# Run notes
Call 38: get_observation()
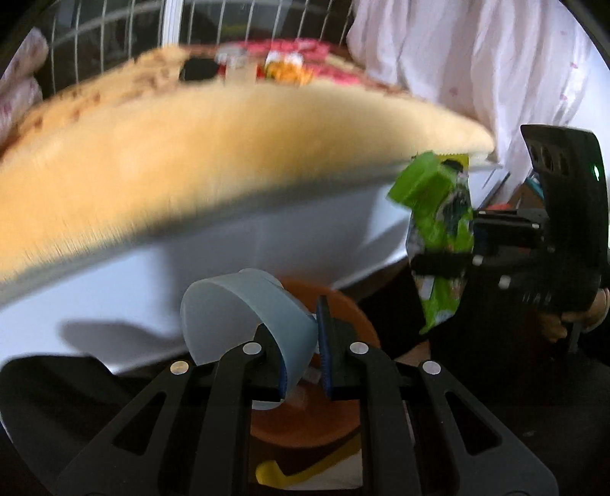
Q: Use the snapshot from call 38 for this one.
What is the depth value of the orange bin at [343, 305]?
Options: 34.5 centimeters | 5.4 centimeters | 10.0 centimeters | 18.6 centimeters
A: 34.5 centimeters
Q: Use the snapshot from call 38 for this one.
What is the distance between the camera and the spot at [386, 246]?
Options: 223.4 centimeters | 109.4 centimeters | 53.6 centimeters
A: 53.6 centimeters
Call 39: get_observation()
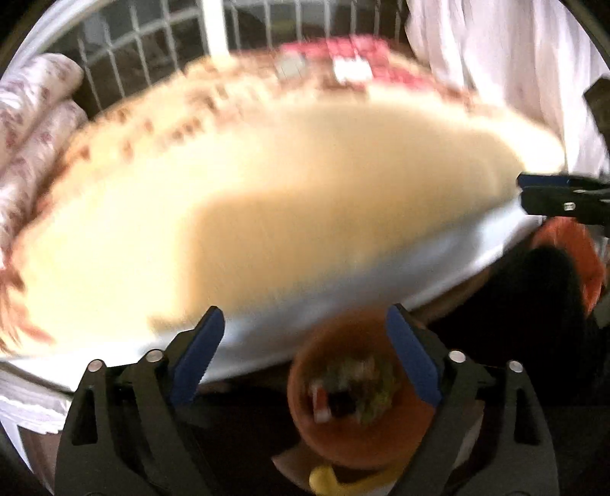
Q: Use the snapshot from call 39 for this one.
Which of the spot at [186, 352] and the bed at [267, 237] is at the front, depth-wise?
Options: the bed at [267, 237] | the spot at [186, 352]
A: the spot at [186, 352]
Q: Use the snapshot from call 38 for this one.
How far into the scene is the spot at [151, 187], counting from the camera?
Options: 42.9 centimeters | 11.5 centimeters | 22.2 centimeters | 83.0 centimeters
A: 11.5 centimeters
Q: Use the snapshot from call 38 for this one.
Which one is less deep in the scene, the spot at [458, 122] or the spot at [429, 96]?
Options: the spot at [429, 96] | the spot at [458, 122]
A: the spot at [458, 122]
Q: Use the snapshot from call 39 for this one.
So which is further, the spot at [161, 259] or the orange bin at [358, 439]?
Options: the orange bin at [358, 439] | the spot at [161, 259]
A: the orange bin at [358, 439]
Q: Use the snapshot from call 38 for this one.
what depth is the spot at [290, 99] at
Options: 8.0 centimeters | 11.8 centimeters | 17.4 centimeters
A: 17.4 centimeters
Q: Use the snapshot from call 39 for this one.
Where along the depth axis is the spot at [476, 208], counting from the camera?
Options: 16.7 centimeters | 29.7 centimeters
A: 16.7 centimeters
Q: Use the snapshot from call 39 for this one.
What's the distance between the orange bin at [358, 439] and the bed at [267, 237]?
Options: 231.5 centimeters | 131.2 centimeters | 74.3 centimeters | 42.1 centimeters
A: 42.1 centimeters
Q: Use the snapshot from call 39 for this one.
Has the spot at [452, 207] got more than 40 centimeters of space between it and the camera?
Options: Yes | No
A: No
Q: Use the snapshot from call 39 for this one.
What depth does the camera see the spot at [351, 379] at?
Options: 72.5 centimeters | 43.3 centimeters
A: 43.3 centimeters
